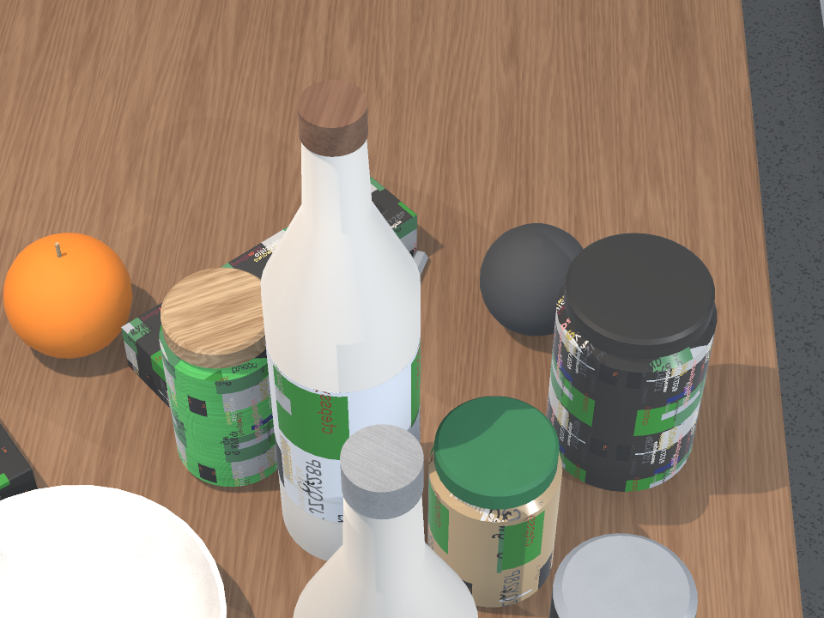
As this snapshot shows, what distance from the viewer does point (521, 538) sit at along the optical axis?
893 millimetres

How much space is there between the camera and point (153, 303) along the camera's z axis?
42.67 inches

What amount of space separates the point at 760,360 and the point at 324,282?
35.1cm

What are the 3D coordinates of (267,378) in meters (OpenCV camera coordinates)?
(-0.076, 0.036, 0.933)

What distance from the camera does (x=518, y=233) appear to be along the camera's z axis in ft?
3.40

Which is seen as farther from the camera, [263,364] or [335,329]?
[263,364]

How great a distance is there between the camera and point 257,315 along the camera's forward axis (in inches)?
36.19

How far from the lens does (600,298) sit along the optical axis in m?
0.91

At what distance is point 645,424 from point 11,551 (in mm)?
342

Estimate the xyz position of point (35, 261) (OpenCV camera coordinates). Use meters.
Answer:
(-0.215, -0.027, 1.016)

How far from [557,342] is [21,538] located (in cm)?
30.2

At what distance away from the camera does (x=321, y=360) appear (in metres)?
0.83

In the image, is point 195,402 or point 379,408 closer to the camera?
point 379,408

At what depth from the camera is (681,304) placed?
910mm

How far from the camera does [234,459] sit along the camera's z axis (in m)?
0.97

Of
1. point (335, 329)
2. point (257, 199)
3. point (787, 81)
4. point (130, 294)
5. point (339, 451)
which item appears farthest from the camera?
point (787, 81)

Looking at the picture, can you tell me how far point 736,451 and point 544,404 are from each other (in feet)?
0.37
